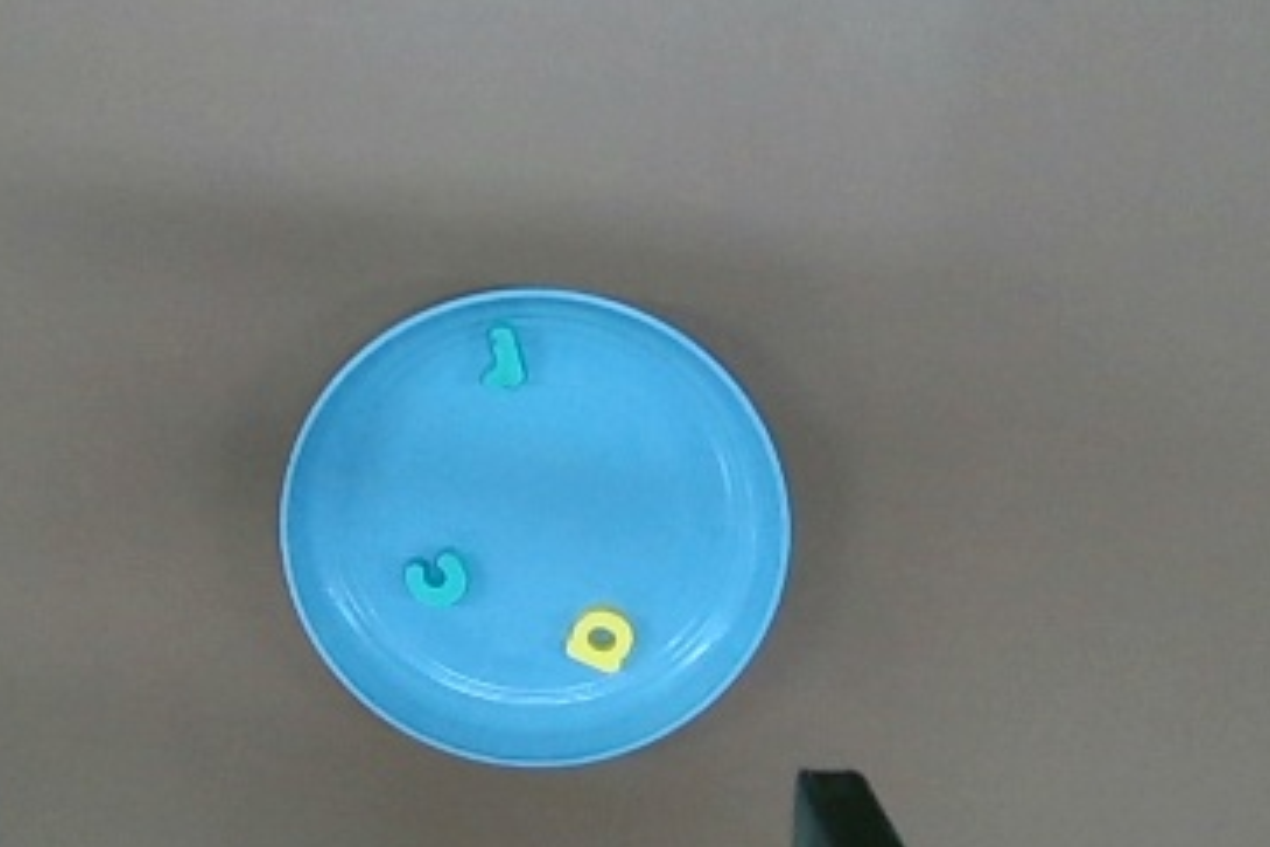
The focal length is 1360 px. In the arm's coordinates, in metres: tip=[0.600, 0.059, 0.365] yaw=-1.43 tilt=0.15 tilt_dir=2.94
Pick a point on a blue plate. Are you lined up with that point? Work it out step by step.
Blue plate: pixel (701, 449)
Going straight down, the gripper lands at: (507, 224)
Gap right in the picture: about 0.076 m
Gap up in the picture: about -0.090 m
Picture right, in the arm's axes = (cos(yaw), sin(yaw)) = (cos(-1.43), sin(-1.43)) = (0.140, -0.990)
Picture up, in the arm's axes = (-sin(yaw), cos(yaw)) = (0.990, 0.140)
Move = gap right * picture right + gap up * picture up = 0.076 * (0.140, -0.990) + (-0.090) * (0.990, 0.140) = (-0.078, -0.088) m
Target = tip + move = (0.600, 0.059) + (-0.078, -0.088) = (0.522, -0.029) m
Length of the move = sqrt((-0.078)^2 + (-0.088)^2) = 0.118 m
Lined up (within 0.02 m)? 0.118 >= 0.02, so no
